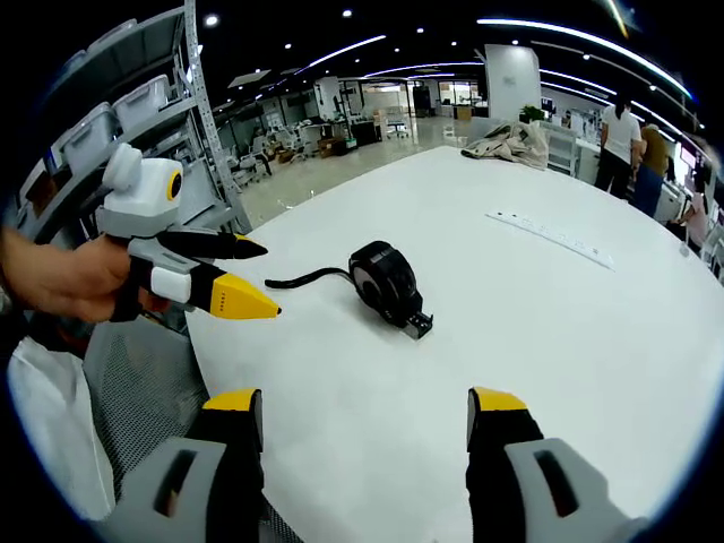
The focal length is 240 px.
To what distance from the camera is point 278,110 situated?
181.20 inches

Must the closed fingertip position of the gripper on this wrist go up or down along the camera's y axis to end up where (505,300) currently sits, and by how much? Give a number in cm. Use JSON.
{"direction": "up", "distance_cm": 3.4}

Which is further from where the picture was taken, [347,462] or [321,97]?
[321,97]

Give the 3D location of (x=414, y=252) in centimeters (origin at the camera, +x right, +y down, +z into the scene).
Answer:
(8.0, -4.4, 38.7)

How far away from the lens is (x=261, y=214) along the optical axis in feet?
8.446

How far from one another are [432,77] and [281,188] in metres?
5.042

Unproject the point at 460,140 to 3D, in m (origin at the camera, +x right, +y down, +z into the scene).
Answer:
(1.916, -2.802, 3.995)

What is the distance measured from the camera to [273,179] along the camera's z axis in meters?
3.749

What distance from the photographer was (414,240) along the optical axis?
41.5 cm

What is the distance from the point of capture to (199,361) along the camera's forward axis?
284 mm

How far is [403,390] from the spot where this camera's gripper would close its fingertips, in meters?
0.117

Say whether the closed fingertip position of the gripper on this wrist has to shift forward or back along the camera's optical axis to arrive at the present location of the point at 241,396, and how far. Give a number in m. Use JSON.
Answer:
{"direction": "back", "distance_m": 0.039}

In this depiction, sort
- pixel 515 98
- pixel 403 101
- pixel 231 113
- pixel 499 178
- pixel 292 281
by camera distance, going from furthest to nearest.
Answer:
pixel 403 101
pixel 231 113
pixel 515 98
pixel 499 178
pixel 292 281

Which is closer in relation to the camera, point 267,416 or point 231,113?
point 267,416

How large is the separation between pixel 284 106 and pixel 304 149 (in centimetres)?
179.4

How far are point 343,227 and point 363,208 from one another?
0.295 ft

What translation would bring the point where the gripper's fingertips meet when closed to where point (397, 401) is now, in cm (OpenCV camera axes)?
(2.7, 6.0, 9.1)

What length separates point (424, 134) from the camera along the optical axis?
4469 millimetres

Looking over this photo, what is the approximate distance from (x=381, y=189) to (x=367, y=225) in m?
0.198

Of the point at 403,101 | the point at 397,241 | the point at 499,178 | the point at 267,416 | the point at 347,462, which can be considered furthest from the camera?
the point at 403,101

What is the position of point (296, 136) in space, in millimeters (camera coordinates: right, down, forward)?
(-1467, -3039, 4296)

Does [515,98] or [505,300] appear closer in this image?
[505,300]

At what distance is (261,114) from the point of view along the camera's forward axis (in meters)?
4.457

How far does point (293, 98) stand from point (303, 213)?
6.191 metres

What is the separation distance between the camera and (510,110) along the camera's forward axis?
332.7 cm

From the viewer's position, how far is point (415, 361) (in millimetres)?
247

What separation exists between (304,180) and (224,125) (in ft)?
11.315
